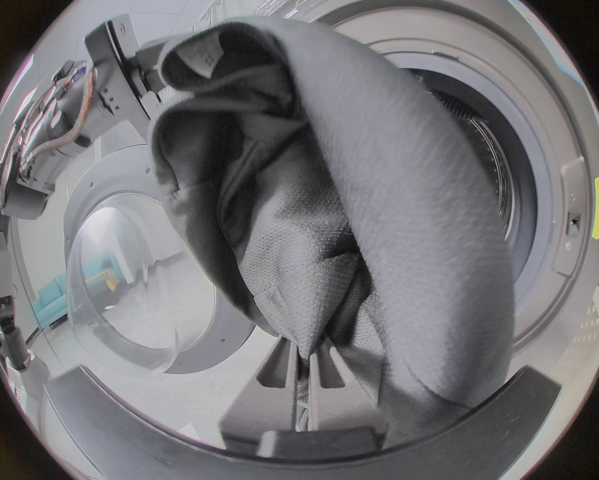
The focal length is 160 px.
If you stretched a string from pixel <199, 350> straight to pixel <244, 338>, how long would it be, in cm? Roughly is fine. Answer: about 9cm
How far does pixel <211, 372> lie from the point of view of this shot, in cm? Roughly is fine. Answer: about 25cm
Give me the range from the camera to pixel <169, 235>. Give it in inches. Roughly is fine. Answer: about 8in
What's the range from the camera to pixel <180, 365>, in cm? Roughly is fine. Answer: about 23cm
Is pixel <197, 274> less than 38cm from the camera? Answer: yep
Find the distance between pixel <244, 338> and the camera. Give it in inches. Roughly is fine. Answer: about 11in
